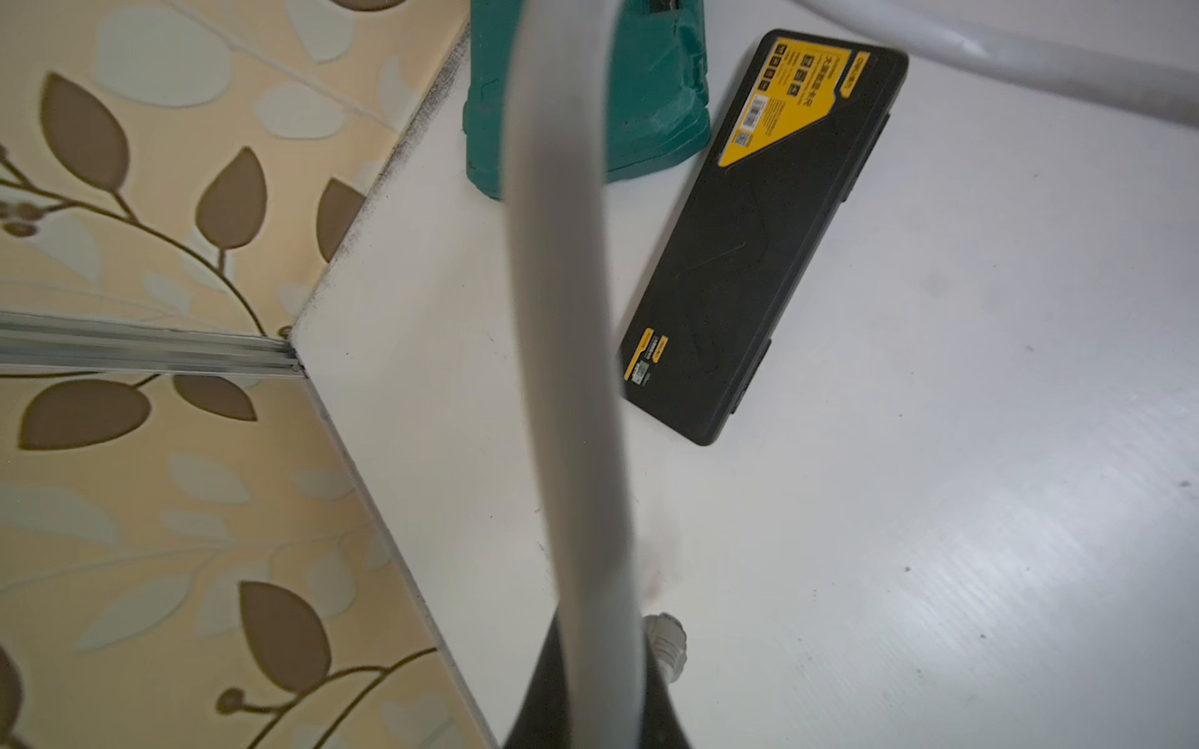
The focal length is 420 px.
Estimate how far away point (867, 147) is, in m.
0.243
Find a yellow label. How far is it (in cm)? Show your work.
Location: (782, 98)
Edges: (751, 91), (813, 122)
Span in pixels = √((813 − 751)² + (122 − 91)²) = 69 px
Actual span ≈ 4.4 cm
Distance from the camera = focal length × actual span / span in pixels = 420 × 4.4 / 69 = 26.8 cm
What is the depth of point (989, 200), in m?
0.235
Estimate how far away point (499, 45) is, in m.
0.324
